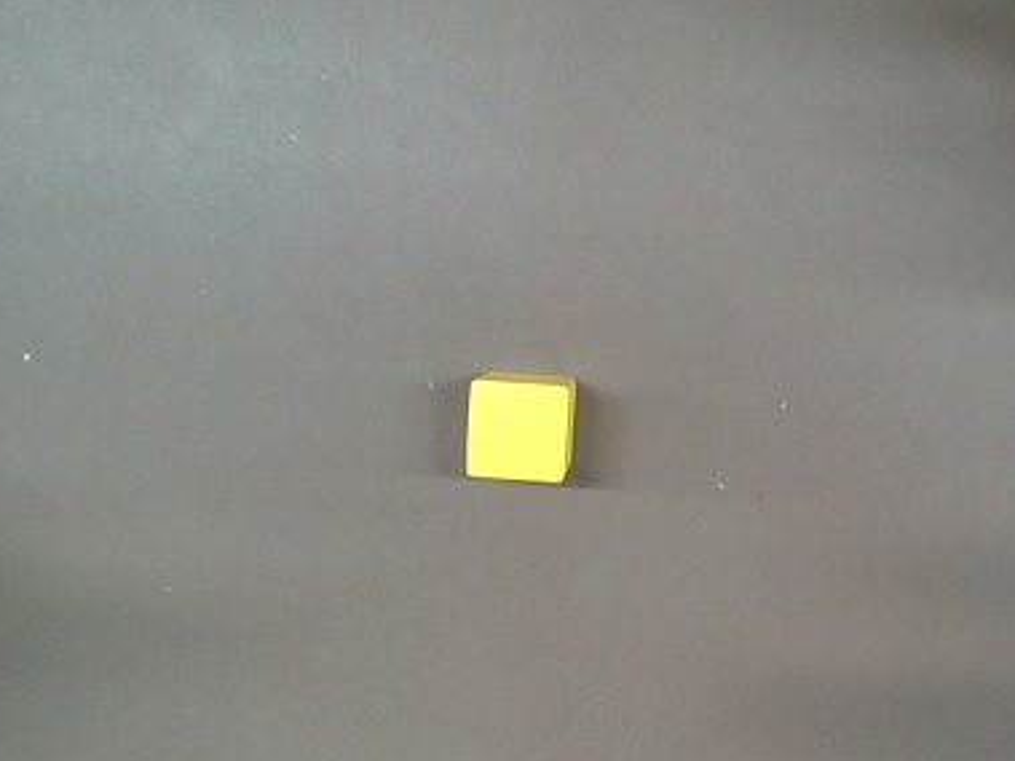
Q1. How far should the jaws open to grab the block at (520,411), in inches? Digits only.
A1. 2.0

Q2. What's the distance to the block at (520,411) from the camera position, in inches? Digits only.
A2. 20.3

